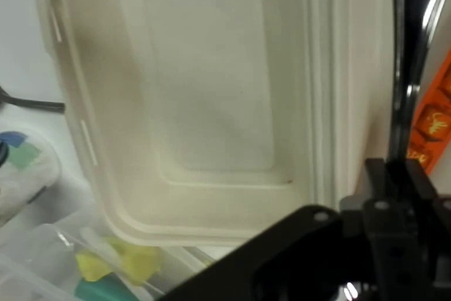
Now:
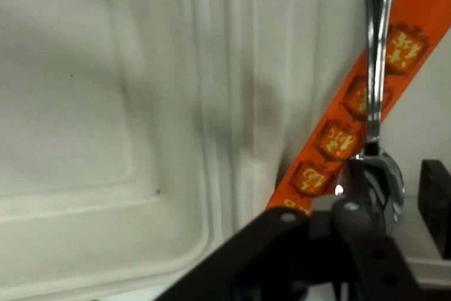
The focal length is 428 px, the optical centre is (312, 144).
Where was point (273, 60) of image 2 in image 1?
[365, 89]
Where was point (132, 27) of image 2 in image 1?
[266, 70]
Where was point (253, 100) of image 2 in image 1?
[349, 118]
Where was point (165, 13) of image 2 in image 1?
[289, 59]
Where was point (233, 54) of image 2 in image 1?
[336, 84]
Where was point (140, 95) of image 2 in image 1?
[269, 119]
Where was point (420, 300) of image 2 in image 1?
on the gripper
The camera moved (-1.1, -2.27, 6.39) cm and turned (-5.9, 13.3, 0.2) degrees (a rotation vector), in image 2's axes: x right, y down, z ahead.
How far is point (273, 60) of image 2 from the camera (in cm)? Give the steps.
Same point in image 1: (365, 89)
Lens distortion: small
Corrected for the turn = (365, 89) rotated by (5.9, -13.3, -0.2) degrees = (265, 43)
Disparity in y = 43 − 60 = -17 px
Pixels from centre = 43 − 144 = -101 px
Depth = (focal length × move down − pixels from centre × move ahead) ÷ disparity = (428 × (-2.27) − (-101) × 6.39) ÷ (-17) = (-971.56 − (-645.39)) ÷ (-17) = -326.17 ÷ (-17) = 19.2 cm
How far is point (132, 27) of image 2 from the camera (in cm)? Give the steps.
Same point in image 1: (266, 70)
Lens distortion: small
Corrected for the turn = (266, 70) rotated by (5.9, -13.3, -0.2) degrees = (158, 18)
Disparity in x = 158 − 132 = 26 px
Pixels from centre = 158 − 312 = -154 px
Depth = (focal length × move right − pixels from centre × move ahead) ÷ disparity = (428 × (-1.1) − (-154) × 6.39) ÷ 26 = (-470.8 − (-984.06)) ÷ 26 = 513.26 ÷ 26 = 19.7 cm
